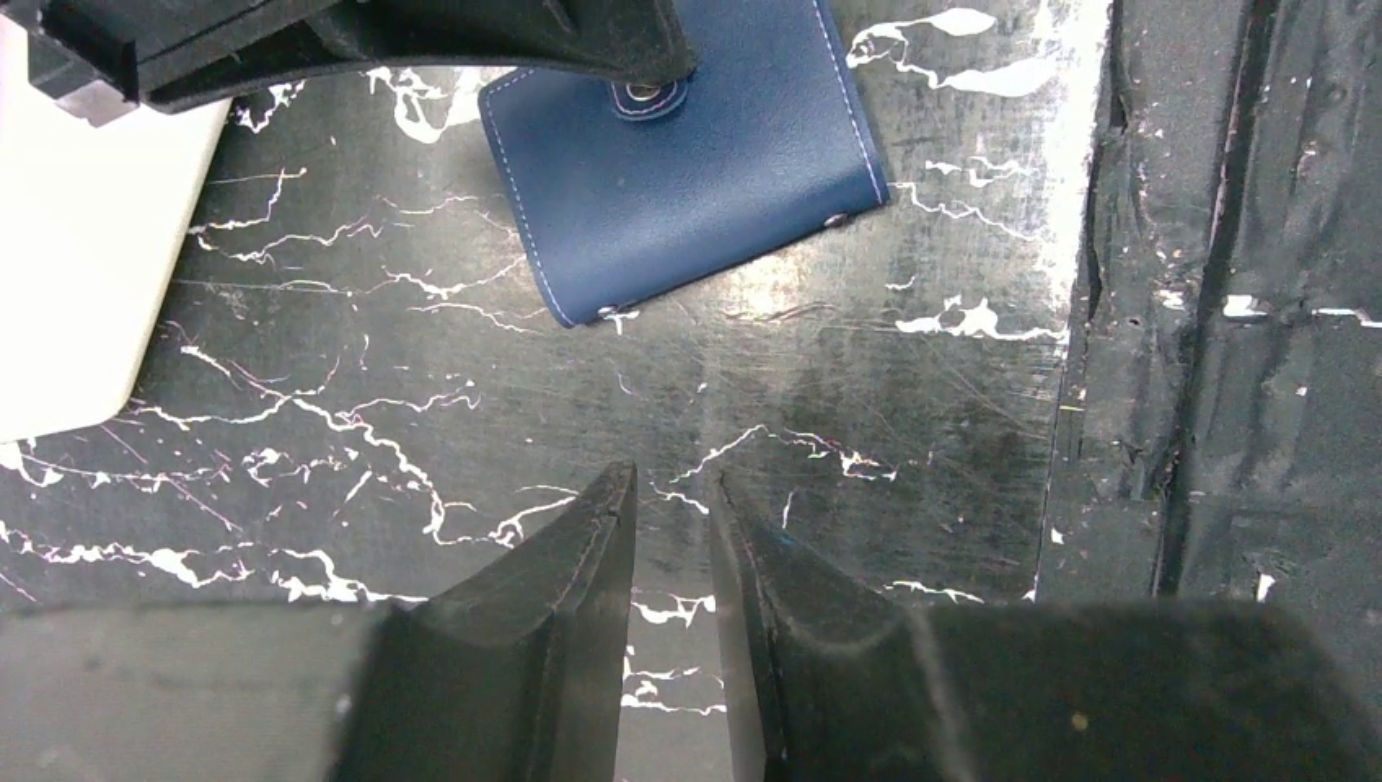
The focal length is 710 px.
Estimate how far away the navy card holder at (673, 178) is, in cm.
20.5
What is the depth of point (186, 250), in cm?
28.1
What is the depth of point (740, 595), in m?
0.087
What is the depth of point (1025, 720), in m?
0.030
